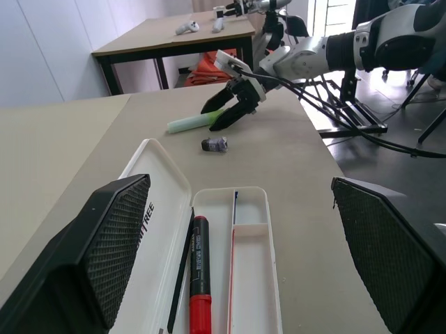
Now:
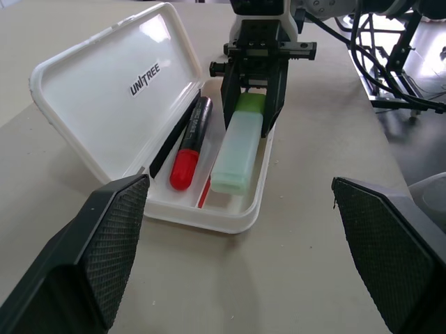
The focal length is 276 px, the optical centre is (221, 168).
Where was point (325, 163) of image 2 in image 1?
[329, 263]
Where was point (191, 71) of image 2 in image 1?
[180, 187]
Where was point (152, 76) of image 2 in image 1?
[149, 218]
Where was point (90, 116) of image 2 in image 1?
hidden
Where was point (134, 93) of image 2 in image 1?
[137, 248]
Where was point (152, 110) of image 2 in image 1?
[156, 254]
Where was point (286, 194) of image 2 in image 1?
[302, 313]
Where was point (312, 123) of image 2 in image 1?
[304, 217]
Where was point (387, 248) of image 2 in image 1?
on the gripper
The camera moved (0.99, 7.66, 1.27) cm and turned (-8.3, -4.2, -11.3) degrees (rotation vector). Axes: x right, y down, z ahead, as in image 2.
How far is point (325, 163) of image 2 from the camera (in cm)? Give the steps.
Same point in image 1: (329, 263)
Lens distortion: small
Without the rotation = (329, 263) rotated by (8.3, 4.2, 11.3) degrees = (331, 243)
Shift in y = 243 - 163 = 80 px
Pixels from centre = 243 - 168 = 75 px
Depth = (focal length * move down - pixels from centre * move ahead) / shift = (276 * 7.66 - 75 * 1.27) / 80 = (2114.16 - 95.25) / 80 = 2018.91 / 80 = 25.2 cm
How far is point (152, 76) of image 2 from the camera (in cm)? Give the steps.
Same point in image 1: (149, 218)
Lens distortion: small
Without the rotation = (149, 218) rotated by (8.3, 4.2, 11.3) degrees = (167, 165)
Shift in y = 165 - 76 = 89 px
Pixels from centre = 165 - 168 = -3 px
Depth = (focal length * move down - pixels from centre * move ahead) / shift = (276 * 7.66 - (-3) * 1.27) / 89 = (2114.16 - (-3.81)) / 89 = 2117.97 / 89 = 23.8 cm
